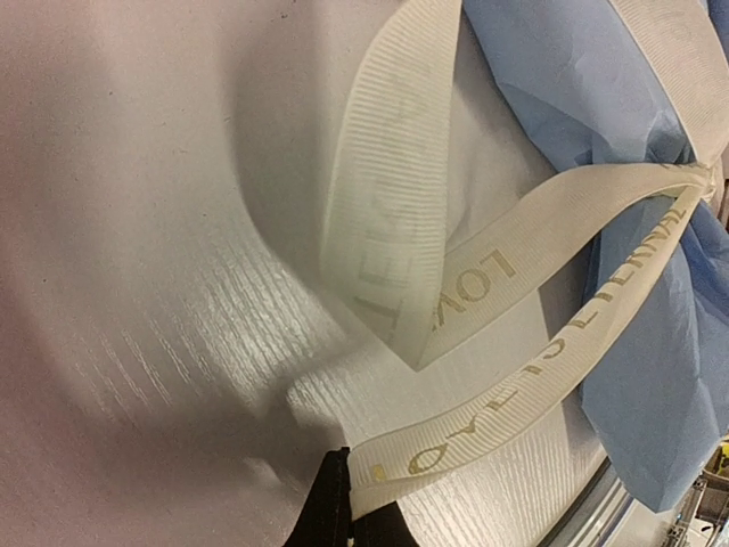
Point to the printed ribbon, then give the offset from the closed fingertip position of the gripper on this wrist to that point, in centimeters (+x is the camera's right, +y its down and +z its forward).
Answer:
[548,388], offset (3.9, -2.7, -2.4)

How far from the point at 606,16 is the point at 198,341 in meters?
0.128

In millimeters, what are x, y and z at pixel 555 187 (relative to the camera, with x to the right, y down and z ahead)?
(56, -22, 97)

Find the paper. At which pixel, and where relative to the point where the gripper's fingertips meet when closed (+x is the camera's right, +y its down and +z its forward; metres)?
(662,400), offset (0.102, -0.007, 0.002)

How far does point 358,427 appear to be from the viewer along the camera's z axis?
101mm

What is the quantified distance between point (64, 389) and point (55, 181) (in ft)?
0.144

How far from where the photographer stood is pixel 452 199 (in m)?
0.112

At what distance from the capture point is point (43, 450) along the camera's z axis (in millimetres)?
61

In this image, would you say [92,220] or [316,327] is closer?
[92,220]

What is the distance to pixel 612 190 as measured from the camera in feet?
0.285

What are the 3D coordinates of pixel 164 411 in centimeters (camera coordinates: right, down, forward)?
(-4.3, 3.3, 7.6)

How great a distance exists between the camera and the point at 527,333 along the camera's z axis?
0.133m

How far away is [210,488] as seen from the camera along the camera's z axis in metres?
0.081

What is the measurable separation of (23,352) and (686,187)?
0.566 feet

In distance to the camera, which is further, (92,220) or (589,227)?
(589,227)

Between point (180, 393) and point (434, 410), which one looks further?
point (434, 410)

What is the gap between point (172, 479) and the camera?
3.02 inches

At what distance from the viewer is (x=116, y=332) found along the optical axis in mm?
71

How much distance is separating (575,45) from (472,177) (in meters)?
0.052
